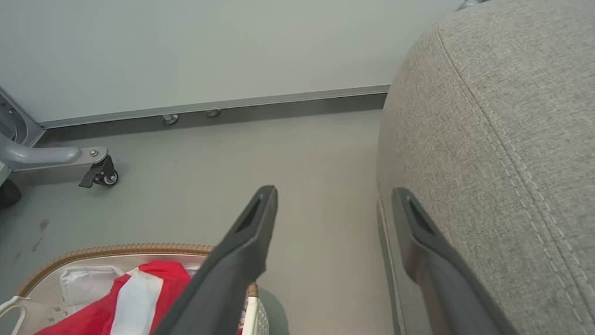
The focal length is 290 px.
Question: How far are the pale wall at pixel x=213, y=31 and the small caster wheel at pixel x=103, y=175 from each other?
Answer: 36.2 cm

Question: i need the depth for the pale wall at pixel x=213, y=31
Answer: 52.9 cm

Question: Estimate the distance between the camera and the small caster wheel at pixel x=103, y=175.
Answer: 60.8 cm

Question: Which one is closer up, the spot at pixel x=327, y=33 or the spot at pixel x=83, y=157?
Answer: The spot at pixel x=327, y=33

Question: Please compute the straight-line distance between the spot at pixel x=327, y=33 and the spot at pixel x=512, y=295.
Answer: 50.4 cm

